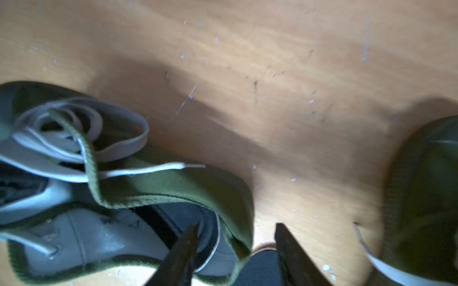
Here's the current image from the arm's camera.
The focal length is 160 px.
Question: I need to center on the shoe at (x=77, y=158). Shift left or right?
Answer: left

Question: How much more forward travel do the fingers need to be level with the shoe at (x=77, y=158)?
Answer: about 2.2 centimeters

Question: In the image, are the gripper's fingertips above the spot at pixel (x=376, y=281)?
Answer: yes

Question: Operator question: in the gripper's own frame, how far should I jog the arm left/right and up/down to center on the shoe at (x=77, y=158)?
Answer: 9.7 centimeters left, 3.4 centimeters up

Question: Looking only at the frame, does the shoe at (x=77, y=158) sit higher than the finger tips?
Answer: yes

